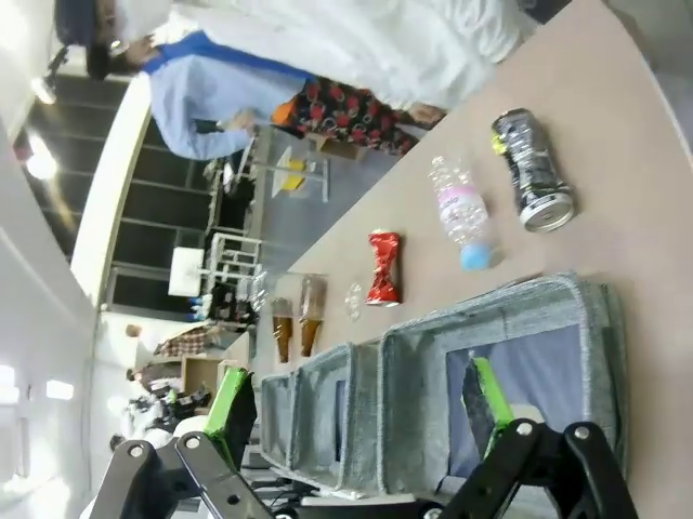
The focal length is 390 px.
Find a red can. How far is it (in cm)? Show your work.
Position in the image: (381, 267)
Opposite edges: (383, 231), (383, 304)
Span in the image = 304 - 231 = 73 px
Physical span ~ 11.7 cm
Distance = focal length * physical span / span in the image = 390 * 11.7 / 73 = 62.5 cm
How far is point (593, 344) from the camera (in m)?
0.239
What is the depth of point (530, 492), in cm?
31.3
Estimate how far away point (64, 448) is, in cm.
331.9
